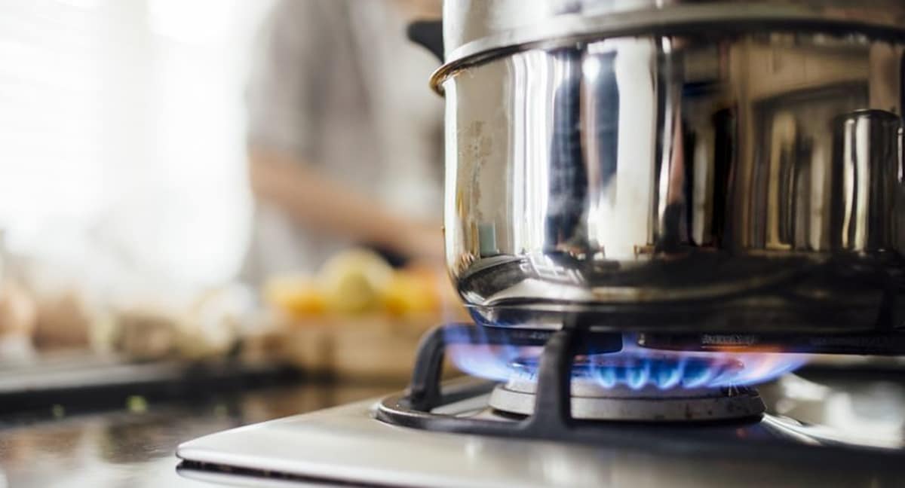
Give me the range from the camera to pixel column 5, row 395. (in centimetres) Leave out the unit.
Answer:
62.0
Estimate the camera's range to the blue gas flame at column 632, row 365. (in centimetres) Leave out the unit.
Answer:
47.6
I need to know: is pixel column 563, row 295 over 20 centimeters from the camera? Return a boolean.
Answer:
true
distance camera pixel column 710, row 181
(in centimetres) Leave out the unit.
Answer:
43.2
Tell me the distance from the viewpoint to pixel column 522, row 402. (in centimetres) Leave out the unit.
Answer:
48.4
